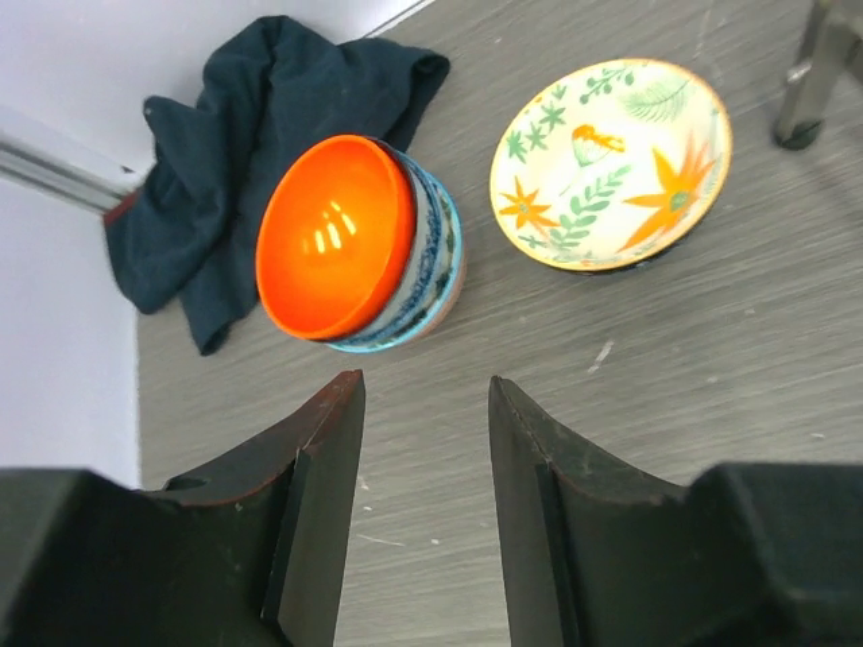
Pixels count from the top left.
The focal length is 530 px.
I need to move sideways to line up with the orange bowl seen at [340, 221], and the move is 5.2 cm left.
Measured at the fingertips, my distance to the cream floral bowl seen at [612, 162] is 23.0 cm.
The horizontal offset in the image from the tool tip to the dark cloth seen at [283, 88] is 12.0 cm left.
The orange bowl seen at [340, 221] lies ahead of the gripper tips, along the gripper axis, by 16.2 cm.
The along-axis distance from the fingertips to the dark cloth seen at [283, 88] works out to 34.2 cm.
